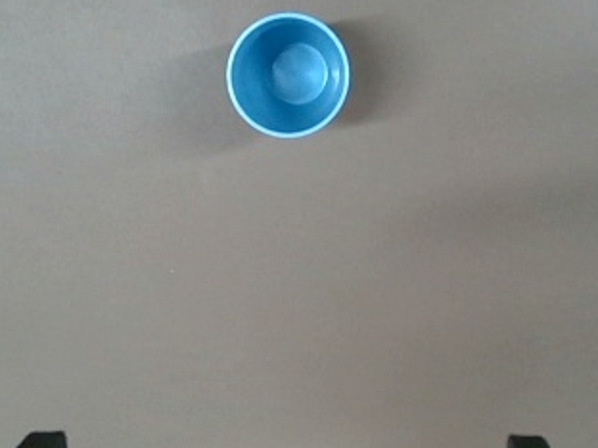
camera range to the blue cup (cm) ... 56.2
